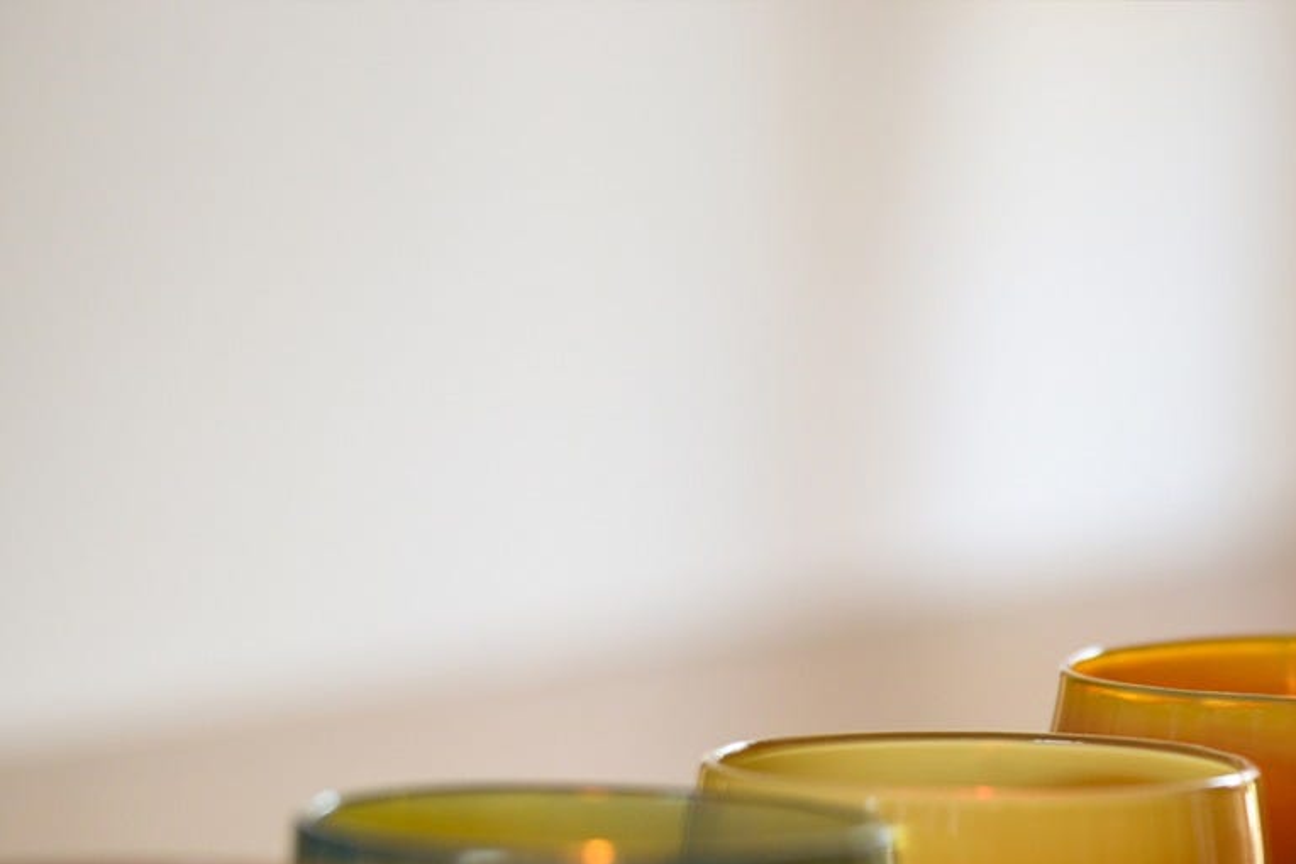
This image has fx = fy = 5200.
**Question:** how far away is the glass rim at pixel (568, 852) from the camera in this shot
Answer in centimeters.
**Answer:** About 59.5 centimeters.

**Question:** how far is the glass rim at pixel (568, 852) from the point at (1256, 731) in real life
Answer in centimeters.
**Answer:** Roughly 14.1 centimeters in a straight line.

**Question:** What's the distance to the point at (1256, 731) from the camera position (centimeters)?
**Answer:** The depth is 70.5 centimeters.

